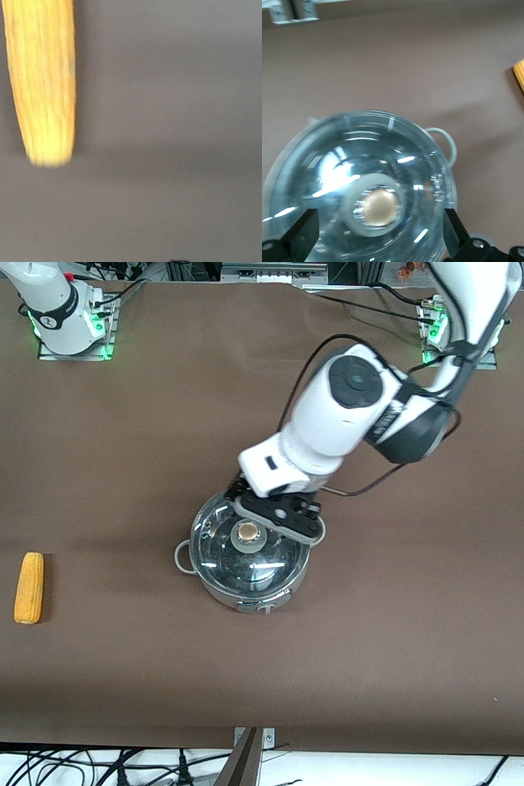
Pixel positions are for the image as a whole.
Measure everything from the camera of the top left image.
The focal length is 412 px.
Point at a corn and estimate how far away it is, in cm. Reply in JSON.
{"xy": [39, 60], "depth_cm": 28.9}
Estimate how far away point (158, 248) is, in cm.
39.0
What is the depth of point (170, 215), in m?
0.380
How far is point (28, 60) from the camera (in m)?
0.289
